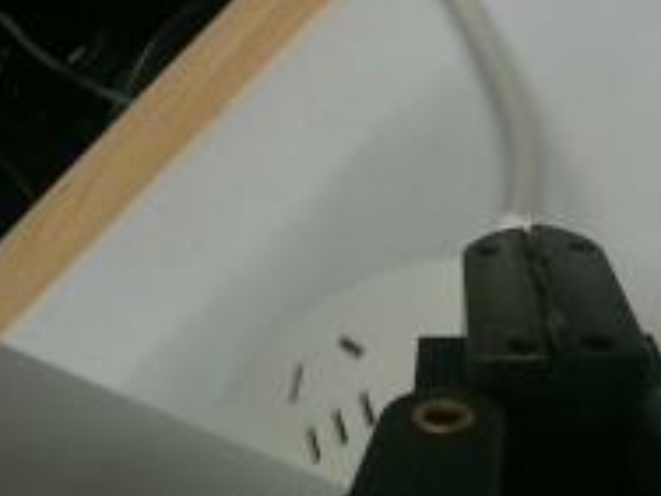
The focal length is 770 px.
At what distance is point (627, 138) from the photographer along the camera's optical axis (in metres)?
0.169

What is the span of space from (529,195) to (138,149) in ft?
0.704

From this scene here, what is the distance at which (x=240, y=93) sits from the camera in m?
0.284

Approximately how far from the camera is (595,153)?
172 mm

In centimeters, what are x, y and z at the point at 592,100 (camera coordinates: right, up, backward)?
(6.4, 3.6, -18.0)

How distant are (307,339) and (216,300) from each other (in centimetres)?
8.1

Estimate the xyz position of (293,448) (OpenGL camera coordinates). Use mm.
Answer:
(-6, -39, -149)

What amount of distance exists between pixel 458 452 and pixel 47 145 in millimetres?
1609

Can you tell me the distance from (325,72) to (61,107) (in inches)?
60.24

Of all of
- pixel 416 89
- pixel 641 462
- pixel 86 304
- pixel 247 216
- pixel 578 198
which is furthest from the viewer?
pixel 86 304

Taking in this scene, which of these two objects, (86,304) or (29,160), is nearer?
(86,304)

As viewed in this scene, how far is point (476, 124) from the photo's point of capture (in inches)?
7.92

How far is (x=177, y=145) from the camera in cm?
32.5

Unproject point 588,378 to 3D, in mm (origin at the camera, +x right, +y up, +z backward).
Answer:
(27, -13, -75)

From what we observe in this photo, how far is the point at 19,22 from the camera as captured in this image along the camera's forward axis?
167.2cm

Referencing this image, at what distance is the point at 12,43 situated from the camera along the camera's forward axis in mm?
1629

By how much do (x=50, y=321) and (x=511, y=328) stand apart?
242 millimetres

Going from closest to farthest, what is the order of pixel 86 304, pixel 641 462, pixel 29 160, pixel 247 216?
pixel 641 462 < pixel 247 216 < pixel 86 304 < pixel 29 160

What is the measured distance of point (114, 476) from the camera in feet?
0.273

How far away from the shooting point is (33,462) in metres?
0.077

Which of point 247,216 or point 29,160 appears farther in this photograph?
point 29,160

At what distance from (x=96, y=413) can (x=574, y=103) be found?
5.54 inches
